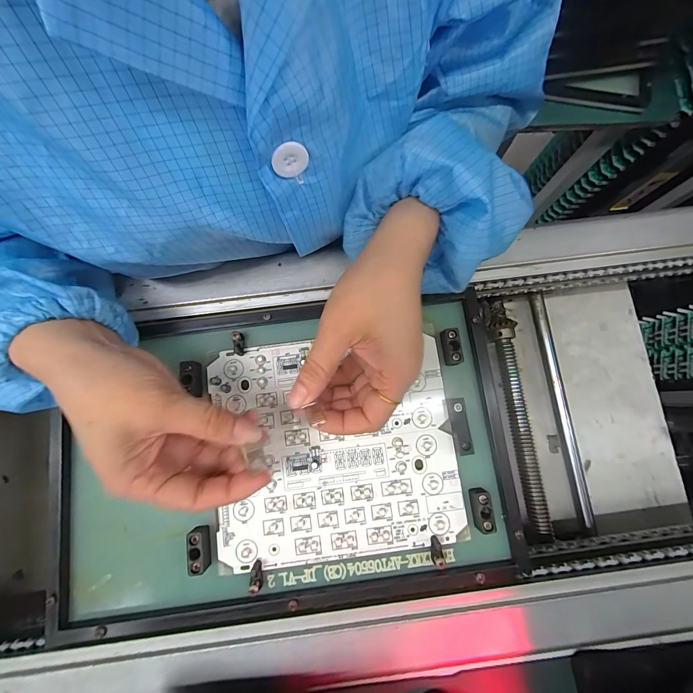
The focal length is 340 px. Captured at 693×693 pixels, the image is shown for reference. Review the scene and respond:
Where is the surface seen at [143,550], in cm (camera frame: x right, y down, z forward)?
(-15.9, 16.0, 26.3)

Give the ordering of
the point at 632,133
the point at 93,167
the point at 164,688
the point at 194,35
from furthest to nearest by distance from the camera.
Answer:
the point at 632,133 > the point at 164,688 > the point at 93,167 > the point at 194,35

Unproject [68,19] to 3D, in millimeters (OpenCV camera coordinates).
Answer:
(-96, -113, 116)

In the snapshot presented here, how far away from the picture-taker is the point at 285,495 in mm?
271

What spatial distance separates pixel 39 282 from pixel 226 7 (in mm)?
177

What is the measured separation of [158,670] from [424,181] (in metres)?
0.38

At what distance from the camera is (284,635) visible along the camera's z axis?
0.25 m

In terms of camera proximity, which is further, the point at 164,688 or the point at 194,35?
the point at 164,688

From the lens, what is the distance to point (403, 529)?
26.7cm

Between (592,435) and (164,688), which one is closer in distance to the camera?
(164,688)

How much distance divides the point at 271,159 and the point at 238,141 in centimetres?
1.8

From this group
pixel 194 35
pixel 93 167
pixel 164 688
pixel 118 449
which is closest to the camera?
pixel 194 35

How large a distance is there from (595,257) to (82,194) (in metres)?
0.39

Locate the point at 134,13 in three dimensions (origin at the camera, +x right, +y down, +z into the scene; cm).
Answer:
(-7.6, -11.9, 12.0)

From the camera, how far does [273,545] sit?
26.4 centimetres

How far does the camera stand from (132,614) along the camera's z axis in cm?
25.2

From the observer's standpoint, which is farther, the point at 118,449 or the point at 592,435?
the point at 592,435

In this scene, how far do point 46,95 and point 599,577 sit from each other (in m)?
0.45

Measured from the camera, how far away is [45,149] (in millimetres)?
154

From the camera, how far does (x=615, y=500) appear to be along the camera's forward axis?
14.86 inches

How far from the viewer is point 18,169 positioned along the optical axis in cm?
16.2

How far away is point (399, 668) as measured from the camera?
25.3 cm

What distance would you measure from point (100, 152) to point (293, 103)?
0.300 feet
